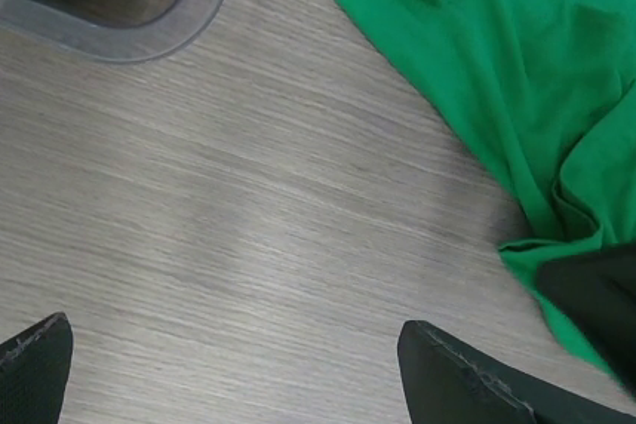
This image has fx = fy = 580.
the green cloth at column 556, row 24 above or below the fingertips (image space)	above
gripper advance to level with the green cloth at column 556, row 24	23.4 centimeters
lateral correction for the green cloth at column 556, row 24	right
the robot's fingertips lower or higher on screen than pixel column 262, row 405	higher
